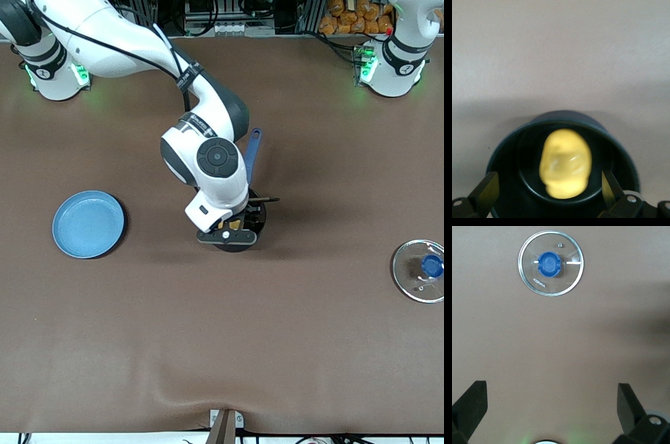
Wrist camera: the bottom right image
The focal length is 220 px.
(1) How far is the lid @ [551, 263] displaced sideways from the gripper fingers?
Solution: It's 1.0 inches left.
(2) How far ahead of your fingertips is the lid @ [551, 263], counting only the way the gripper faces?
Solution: Roughly 15.3 inches ahead of the tips.
